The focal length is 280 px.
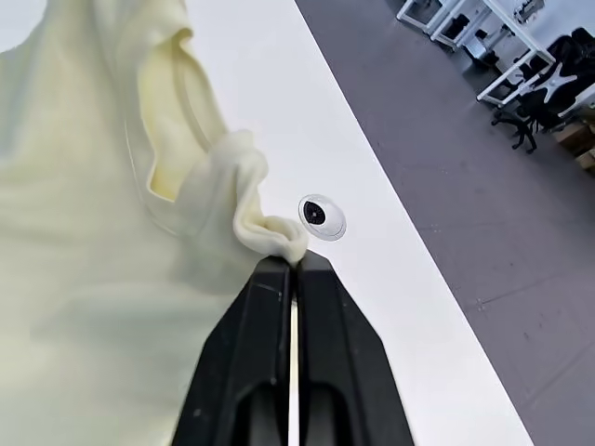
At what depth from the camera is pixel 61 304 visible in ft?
0.527

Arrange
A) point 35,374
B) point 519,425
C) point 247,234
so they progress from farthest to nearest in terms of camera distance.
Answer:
point 519,425
point 35,374
point 247,234

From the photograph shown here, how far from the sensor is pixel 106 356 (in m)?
0.162

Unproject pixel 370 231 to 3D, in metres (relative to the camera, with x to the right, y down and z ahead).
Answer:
(0.085, -0.008, 0.330)

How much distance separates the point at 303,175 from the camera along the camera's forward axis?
32.6 cm

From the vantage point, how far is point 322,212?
31.0cm

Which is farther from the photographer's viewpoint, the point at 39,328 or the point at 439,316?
the point at 439,316

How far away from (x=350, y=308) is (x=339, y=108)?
42.6 centimetres

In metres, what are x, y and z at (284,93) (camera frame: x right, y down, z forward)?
(-0.018, -0.198, 0.386)

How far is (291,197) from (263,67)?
0.217 metres

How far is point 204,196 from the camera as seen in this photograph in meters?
0.106

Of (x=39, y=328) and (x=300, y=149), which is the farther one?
(x=300, y=149)

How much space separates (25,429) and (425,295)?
0.334 metres

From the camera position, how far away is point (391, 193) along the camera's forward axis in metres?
0.387

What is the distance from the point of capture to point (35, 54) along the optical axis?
0.536ft

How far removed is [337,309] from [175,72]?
0.152 metres

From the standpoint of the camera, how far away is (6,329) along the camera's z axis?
145mm
